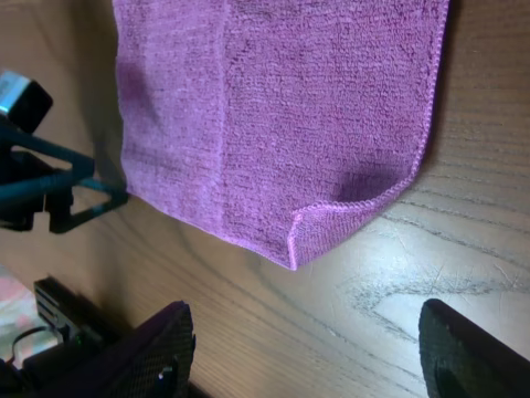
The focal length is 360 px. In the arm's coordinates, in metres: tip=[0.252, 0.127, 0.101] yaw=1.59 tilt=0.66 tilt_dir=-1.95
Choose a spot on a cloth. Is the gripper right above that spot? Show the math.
Cloth: pixel (272, 111)
Going straight down, the gripper lands at: (431, 232)
Gap right in the picture ≈ -0.106 m
Gap up in the picture ≈ 0.063 m
Picture right, in the arm's axes = (cos(yaw), sin(yaw)) = (cos(1.59), sin(1.59)) = (-0.019, 1.000)
Picture up, in the arm's axes = (-sin(yaw), cos(yaw)) = (-1.000, -0.019)
Move = gap right * picture right + gap up * picture up = -0.106 * (-0.019, 1.000) + 0.063 * (-1.000, -0.019) = (-0.061, -0.107) m
Goal = tip + move = (0.252, 0.127) + (-0.061, -0.107) = (0.191, 0.020) m
Distance to move = sqrt((-0.061)^2 + (-0.107)^2) = 0.123 m
Lined up (within 0.02 m)? 0.123 >= 0.02, so no
